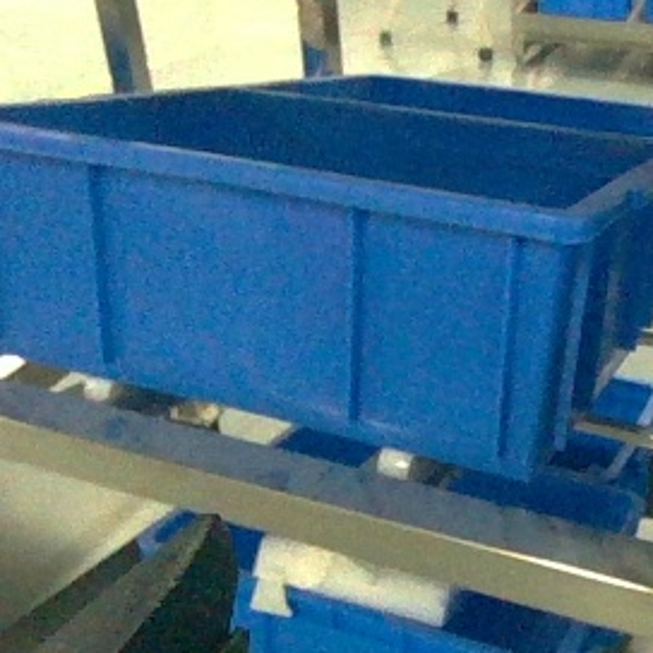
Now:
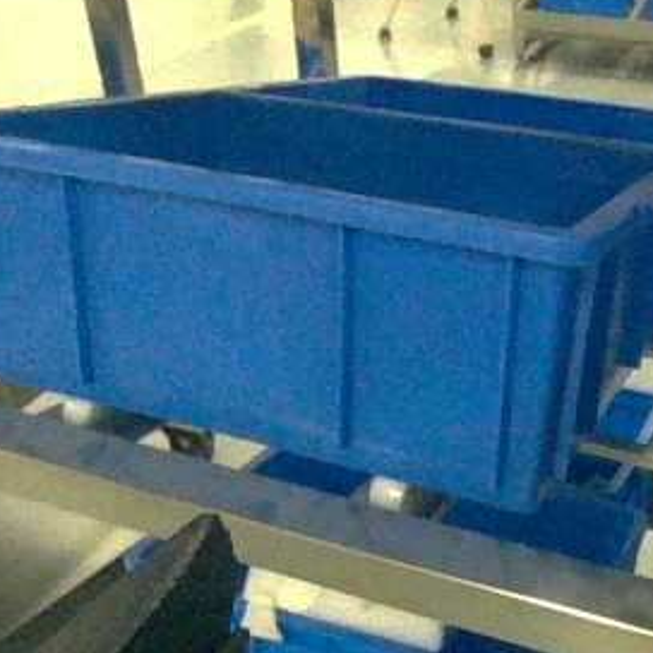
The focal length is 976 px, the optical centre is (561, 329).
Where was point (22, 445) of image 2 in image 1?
[47, 421]
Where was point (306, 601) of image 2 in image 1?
[315, 577]
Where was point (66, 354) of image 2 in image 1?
[87, 335]
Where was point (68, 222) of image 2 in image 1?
[91, 207]
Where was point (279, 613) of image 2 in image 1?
[289, 590]
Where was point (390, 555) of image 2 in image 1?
[398, 520]
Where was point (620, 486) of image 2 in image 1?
[619, 471]
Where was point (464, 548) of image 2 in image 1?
[468, 513]
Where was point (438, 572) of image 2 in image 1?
[443, 535]
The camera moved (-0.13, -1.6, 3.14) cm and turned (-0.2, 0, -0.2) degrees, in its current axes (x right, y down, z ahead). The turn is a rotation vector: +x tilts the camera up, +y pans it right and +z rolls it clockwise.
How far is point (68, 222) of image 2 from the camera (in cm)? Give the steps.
Same point in image 1: (91, 207)
Lens distortion: small
Corrected for the turn = (91, 207) rotated by (0.2, 0, 0.2) degrees = (91, 202)
Parallax in x = 91 − 68 = 23 px
Pixels from centre = 91 − 561 = -470 px
Depth = (focal length × move right − pixels from centre × move ahead) / parallax = (976 × (-0.13) − (-470) × 3.14) / 23 = (-126.88 − (-1475.8)) / 23 = 1348.92 / 23 = 58.6 cm
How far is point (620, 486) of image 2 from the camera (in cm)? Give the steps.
Same point in image 1: (619, 471)
Lens distortion: small
Corrected for the turn = (619, 471) rotated by (0.2, 0, 0.2) degrees = (618, 468)
Parallax in y = 468 − 486 = -18 px
Pixels from centre = 468 − 329 = 139 px
Depth = (focal length × move down − pixels from centre × move ahead) / parallax = (976 × (-1.6) − 139 × 3.14) / (-18) = (-1561.6 − 436.46) / (-18) = -1998.06 / (-18) = 111.0 cm
